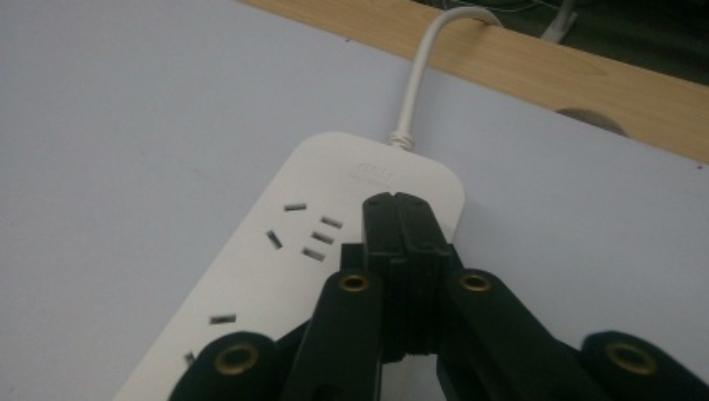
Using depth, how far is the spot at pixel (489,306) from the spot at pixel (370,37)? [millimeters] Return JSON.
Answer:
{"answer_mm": 228}
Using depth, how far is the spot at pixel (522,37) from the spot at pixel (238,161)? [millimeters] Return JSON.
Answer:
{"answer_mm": 213}
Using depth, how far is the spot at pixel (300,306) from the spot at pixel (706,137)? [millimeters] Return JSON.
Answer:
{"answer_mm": 238}
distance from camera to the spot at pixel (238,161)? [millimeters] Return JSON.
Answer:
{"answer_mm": 169}
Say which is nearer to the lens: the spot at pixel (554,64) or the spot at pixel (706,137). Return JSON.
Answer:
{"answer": "spot at pixel (706,137)"}
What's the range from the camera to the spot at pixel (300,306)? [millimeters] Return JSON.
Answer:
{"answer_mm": 102}
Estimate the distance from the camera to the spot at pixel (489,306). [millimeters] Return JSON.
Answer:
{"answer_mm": 63}
